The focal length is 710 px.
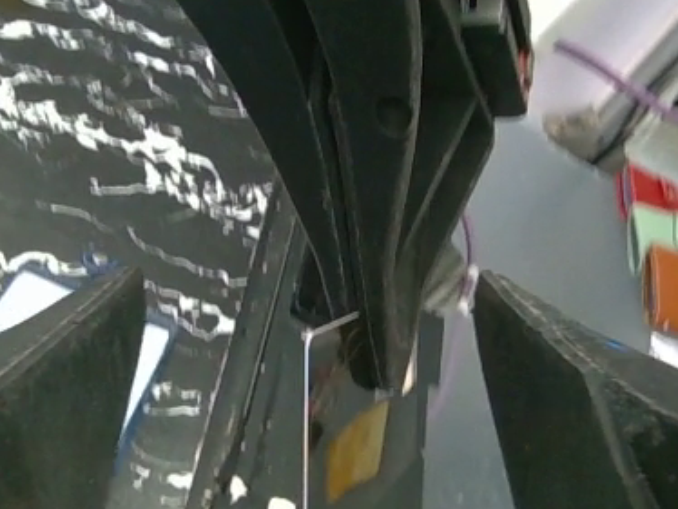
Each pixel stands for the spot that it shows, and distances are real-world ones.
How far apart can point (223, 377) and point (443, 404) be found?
0.156 meters

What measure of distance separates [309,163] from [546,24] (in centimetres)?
30.1

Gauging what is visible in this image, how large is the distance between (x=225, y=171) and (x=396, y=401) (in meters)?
0.372

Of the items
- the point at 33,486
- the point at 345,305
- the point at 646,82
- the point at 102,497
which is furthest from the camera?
the point at 646,82

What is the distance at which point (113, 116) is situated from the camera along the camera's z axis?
0.533 m

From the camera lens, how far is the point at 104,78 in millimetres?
553

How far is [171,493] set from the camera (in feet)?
1.275

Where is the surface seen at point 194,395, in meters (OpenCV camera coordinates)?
(-0.086, 0.084, 0.428)

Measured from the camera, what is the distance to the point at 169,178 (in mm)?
518

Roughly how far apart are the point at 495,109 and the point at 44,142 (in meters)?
0.390

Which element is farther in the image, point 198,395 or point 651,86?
point 651,86

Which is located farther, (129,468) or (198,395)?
(198,395)

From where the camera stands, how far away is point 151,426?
0.405 metres

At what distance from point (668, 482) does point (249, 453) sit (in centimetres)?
37.5

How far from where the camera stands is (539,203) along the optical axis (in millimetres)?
691

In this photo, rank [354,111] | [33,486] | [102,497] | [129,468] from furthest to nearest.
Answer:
[129,468]
[354,111]
[102,497]
[33,486]

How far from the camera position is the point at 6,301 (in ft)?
1.331

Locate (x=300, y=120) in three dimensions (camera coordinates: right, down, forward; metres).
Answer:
(-0.009, -0.030, 0.157)

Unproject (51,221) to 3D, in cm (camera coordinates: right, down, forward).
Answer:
(-18.8, -2.1, 45.7)

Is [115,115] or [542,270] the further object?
[542,270]

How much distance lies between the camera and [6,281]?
0.420m

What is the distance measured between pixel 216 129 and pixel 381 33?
45.3cm

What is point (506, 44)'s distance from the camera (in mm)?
168
